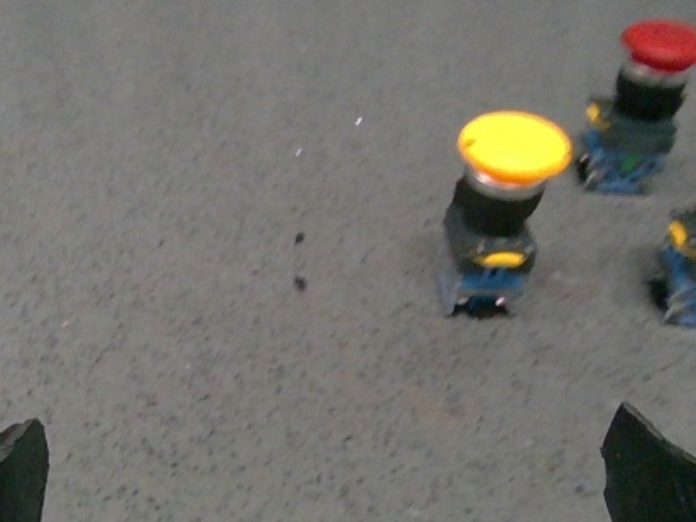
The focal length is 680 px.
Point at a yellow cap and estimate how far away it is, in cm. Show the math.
Location: (514, 147)
Edges: (460, 148), (570, 148)
Apparent size = 570 - 460 = 110 px
Real size ≈ 3.8 cm
Distance from the camera = focal length · real size / apparent size = 680 · 3.8 / 110 = 23.5 cm
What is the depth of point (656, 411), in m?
0.24
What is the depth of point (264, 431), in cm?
23.6
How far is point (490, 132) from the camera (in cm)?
24.1
